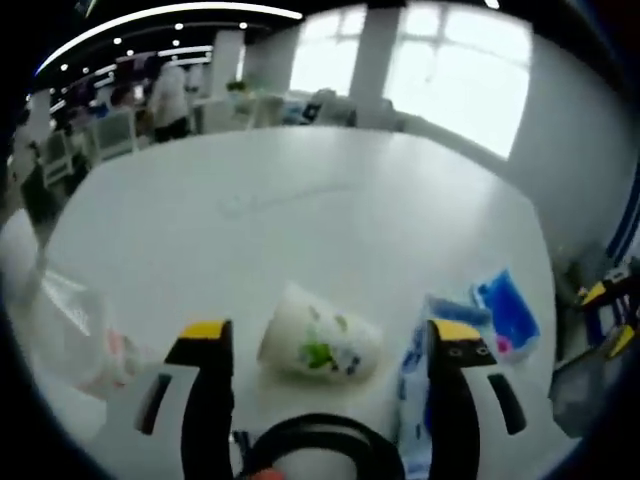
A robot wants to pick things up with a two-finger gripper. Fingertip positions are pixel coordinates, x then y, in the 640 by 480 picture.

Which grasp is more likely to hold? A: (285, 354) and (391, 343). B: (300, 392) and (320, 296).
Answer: B

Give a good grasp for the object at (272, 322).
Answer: [[300, 395], [335, 301]]

